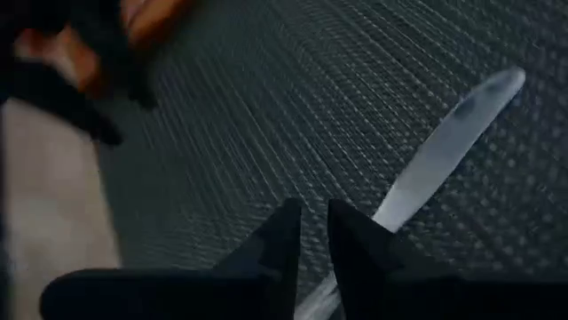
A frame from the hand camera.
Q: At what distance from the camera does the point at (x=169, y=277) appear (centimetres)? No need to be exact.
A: 4 centimeters
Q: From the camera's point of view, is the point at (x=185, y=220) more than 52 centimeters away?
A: nope
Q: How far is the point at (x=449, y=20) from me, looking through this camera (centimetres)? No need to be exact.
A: 18 centimeters
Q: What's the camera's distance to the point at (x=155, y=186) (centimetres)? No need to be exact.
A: 23 centimeters
